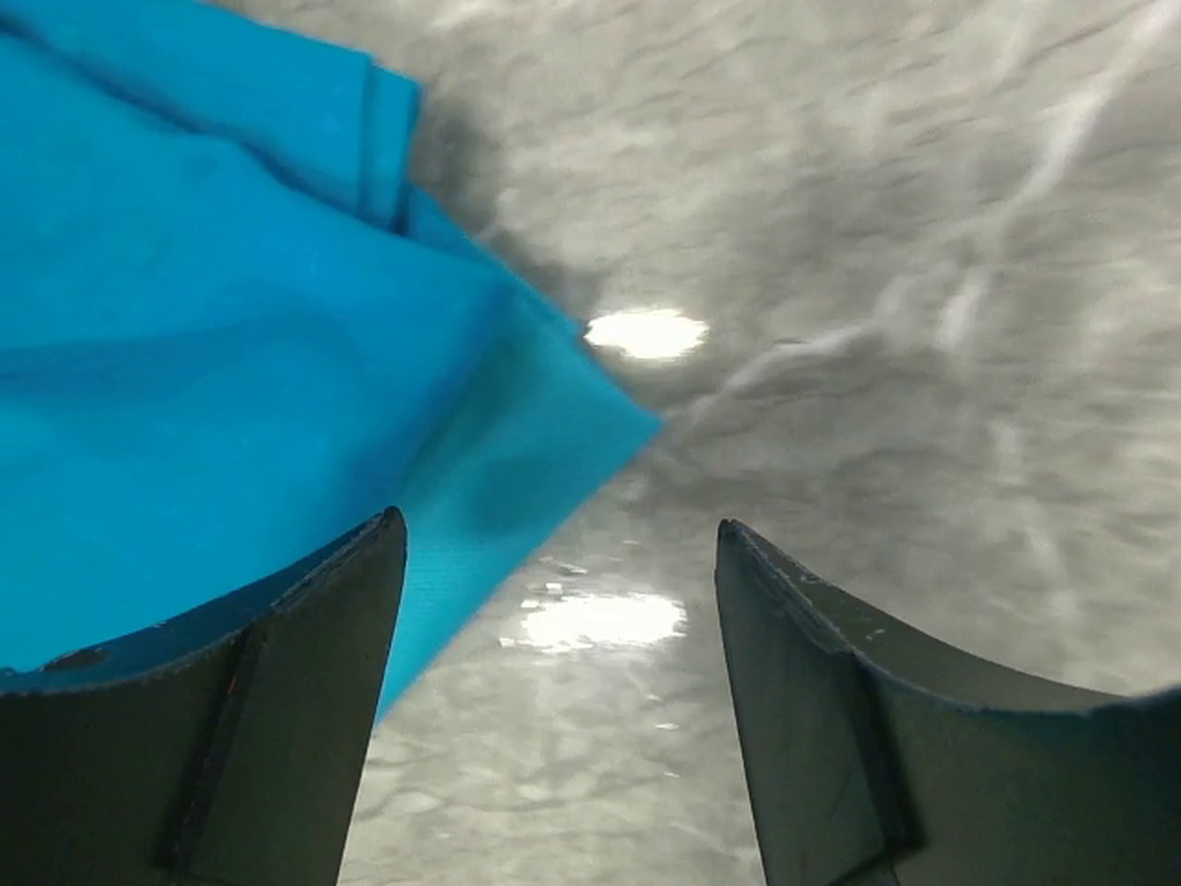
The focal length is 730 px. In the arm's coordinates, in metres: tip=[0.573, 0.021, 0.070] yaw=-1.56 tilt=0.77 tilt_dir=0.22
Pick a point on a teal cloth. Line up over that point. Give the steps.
Teal cloth: pixel (261, 349)
Where the gripper would land: (594, 497)
Error right in the image ≈ -0.071 m
Error up in the image ≈ 0.037 m
Image right, in the arm's axes = (cos(yaw), sin(yaw)) = (cos(-1.56), sin(-1.56)) = (0.011, -1.000)
Image up, in the arm's axes = (-sin(yaw), cos(yaw)) = (1.000, 0.011)
Move = error right × image right + error up × image up = -0.071 × (0.011, -1.000) + 0.037 × (1.000, 0.011) = (0.036, 0.071) m
Target = tip + move = (0.573, 0.021) + (0.036, 0.071) = (0.609, 0.092) m
Distance to move = √(0.036² + 0.071²) = 0.080 m
Lined up to begin with (within 0.02 m)? 0.080 ≥ 0.02, so no
